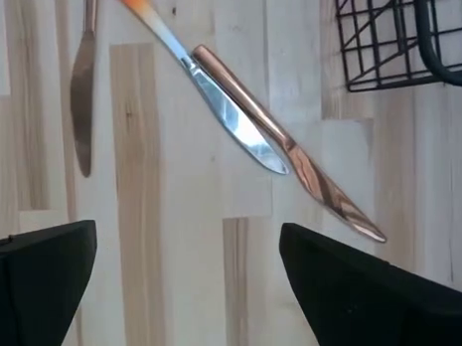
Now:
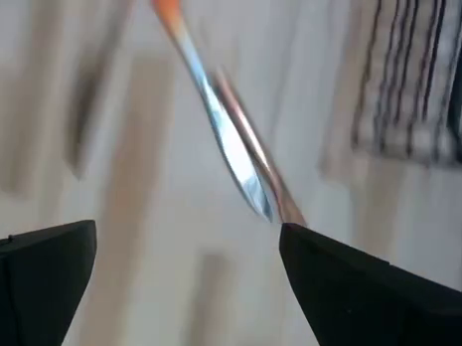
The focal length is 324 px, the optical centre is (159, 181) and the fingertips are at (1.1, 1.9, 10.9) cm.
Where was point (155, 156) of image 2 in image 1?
[157, 141]
